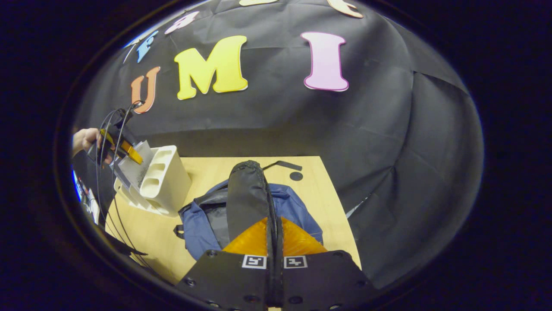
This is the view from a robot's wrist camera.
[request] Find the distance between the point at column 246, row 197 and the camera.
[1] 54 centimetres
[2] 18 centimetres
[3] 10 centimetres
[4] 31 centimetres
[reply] 2
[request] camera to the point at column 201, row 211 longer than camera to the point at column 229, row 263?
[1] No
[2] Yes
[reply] 2
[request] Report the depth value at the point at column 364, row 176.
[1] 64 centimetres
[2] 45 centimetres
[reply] 1
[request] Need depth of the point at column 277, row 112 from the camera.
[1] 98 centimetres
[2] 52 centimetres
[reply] 2
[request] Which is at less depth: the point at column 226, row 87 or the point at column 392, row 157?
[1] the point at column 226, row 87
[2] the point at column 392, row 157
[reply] 1
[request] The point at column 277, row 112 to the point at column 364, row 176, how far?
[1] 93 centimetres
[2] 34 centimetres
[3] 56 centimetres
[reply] 3
